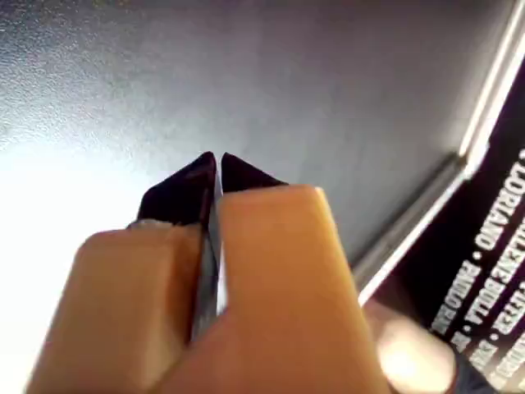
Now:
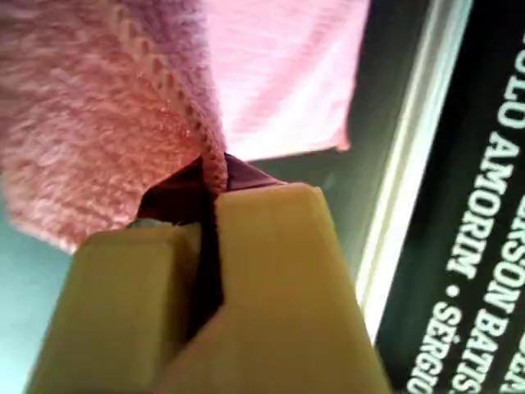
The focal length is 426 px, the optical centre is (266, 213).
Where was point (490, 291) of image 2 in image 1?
out of view
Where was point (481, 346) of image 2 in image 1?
out of view
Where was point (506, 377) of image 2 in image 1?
out of view
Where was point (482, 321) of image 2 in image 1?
out of view
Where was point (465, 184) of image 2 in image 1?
out of view
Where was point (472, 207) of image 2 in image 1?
out of view
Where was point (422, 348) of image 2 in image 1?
out of view
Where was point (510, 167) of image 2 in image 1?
out of view
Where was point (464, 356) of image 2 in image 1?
out of view
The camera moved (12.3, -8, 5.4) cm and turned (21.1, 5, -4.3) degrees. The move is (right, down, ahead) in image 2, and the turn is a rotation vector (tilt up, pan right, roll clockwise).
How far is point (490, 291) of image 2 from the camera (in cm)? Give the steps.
Match in image 1: out of view, so can't triangulate
Depth by eye ≈ 43.6 cm
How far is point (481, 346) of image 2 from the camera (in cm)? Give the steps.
Match in image 1: out of view, so can't triangulate
Depth by eye ≈ 45.4 cm
